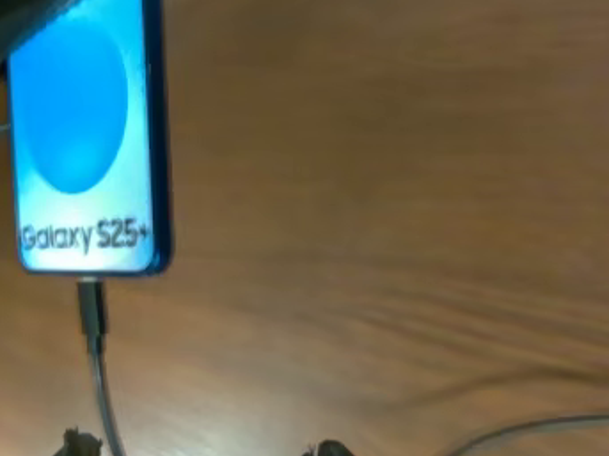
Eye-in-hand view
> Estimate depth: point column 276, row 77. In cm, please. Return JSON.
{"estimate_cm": 45.5}
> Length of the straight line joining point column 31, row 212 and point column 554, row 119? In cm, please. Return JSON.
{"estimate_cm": 26.9}
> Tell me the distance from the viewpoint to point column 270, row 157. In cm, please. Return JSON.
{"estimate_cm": 44.3}
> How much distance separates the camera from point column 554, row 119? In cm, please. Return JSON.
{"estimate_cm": 33.0}
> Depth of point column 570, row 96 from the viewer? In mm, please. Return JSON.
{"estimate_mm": 328}
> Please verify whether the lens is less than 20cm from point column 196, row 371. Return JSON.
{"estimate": false}
